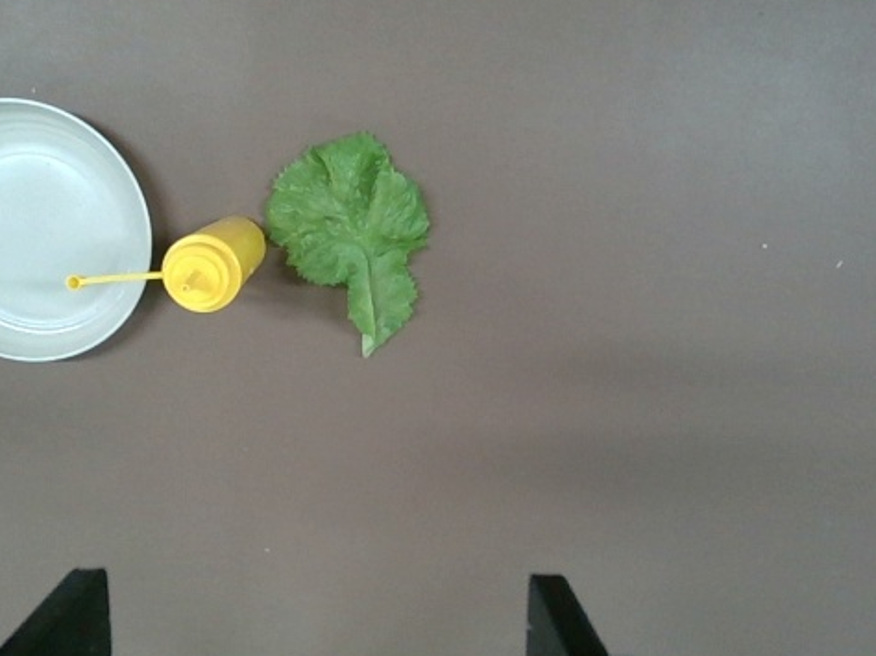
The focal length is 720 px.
Width of the green lettuce leaf please. [millimeters] approx. 142 millimeters
Checking: how far is the plate located at (12,198) from my camera right now? [millimeters] approx. 550 millimeters
Measure the straight-line distance from the green lettuce leaf located at (350,217) to the plate located at (12,198). [millimeters] approx. 262 millimeters
camera to the green lettuce leaf distance pls
[millimeters] approx. 550 millimeters
